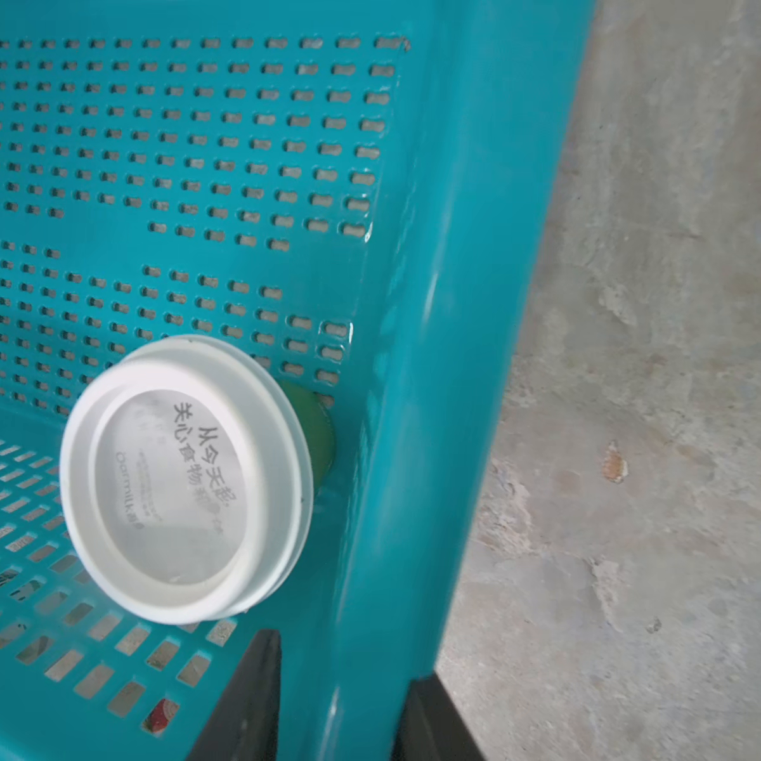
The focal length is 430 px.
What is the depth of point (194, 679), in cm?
12.3
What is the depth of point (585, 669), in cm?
15.9
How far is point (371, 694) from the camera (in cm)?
7.0
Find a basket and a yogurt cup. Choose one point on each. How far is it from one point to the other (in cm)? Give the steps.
Basket: pixel (39, 186), depth ≈ 22.7 cm
Yogurt cup: pixel (191, 448), depth ≈ 11.8 cm
Gap in the image plane ≈ 16.7 cm
Depth gap = 22.7 − 11.8 = 10.9 cm
Straight-line distance = √(gap in the image plane² + depth gap²) = √(16.7² + 10.9²) = 19.9 cm
